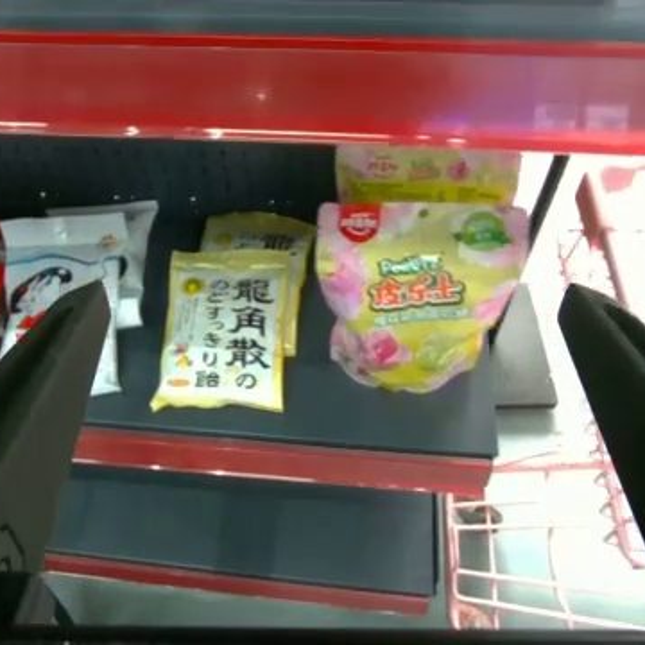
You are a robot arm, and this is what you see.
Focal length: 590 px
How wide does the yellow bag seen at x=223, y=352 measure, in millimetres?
126 mm
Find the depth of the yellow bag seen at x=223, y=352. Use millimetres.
610 mm
